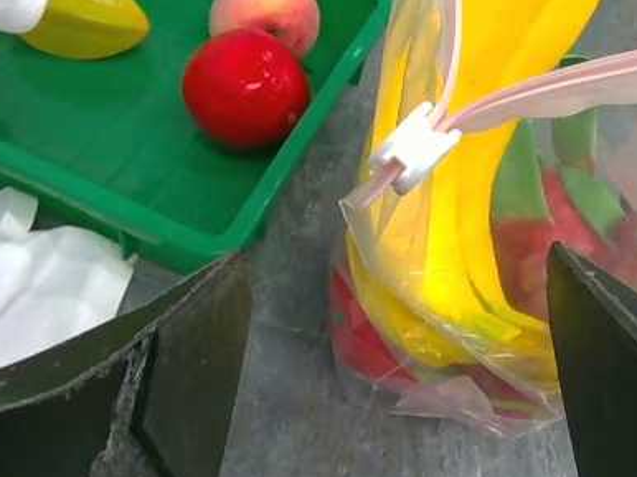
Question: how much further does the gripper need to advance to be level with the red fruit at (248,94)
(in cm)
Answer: 19.7 centimeters ahead.

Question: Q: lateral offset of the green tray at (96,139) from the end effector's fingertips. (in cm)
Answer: 19.1 centimeters left.

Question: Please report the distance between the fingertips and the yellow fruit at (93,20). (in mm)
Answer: Around 349 millimeters to the yellow fruit at (93,20).

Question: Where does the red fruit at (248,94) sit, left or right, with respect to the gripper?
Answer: For the red fruit at (248,94), it's left.

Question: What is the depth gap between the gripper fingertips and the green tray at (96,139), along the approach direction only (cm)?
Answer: 19.8 centimeters from the fingertips.

